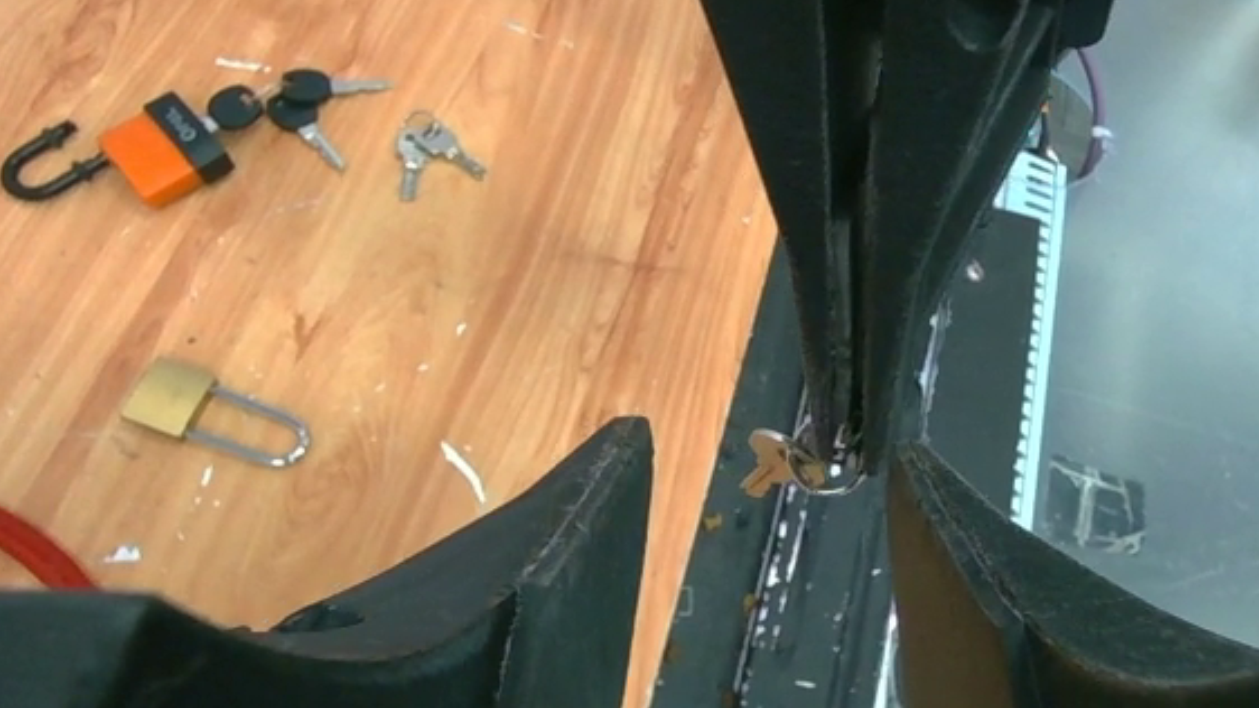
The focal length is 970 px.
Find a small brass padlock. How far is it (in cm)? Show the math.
Pixel: (175, 386)
Edges: (137, 384), (307, 448)
Apparent size = √((307 − 137)² + (448 − 384)²) = 182 px
True size ≈ 7.4 cm
Depth = focal length × true size ÷ apparent size = 970 × 7.4 ÷ 182 = 39.4 cm
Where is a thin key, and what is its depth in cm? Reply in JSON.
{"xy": [413, 155], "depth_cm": 49.8}
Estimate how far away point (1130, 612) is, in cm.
8.0
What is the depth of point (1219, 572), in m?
0.519
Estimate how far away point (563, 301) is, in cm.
48.8
